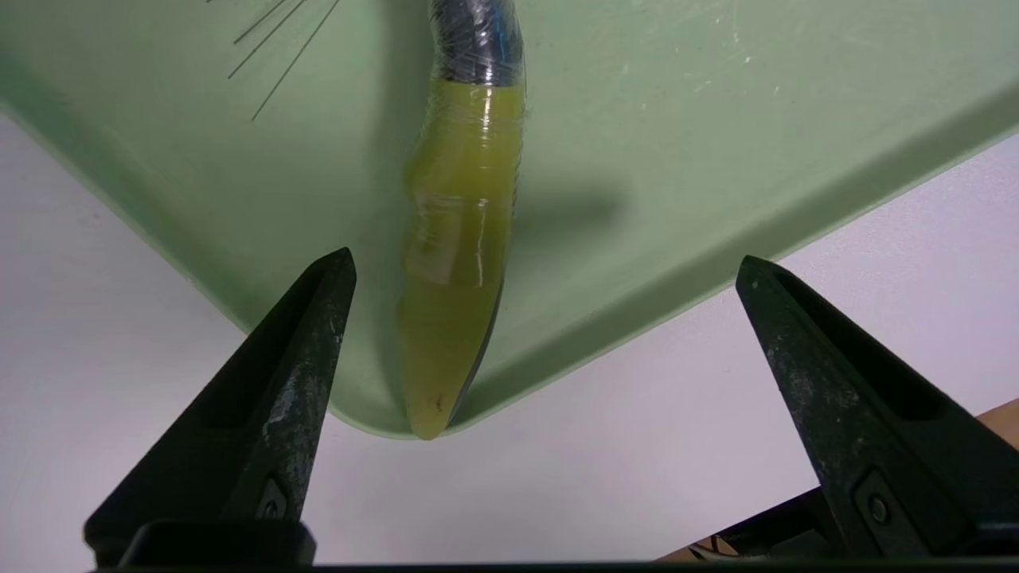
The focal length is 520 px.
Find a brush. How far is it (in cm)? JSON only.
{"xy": [458, 263], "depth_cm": 13.1}
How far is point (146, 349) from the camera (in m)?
0.168
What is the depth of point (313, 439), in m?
0.096
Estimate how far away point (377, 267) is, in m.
0.159
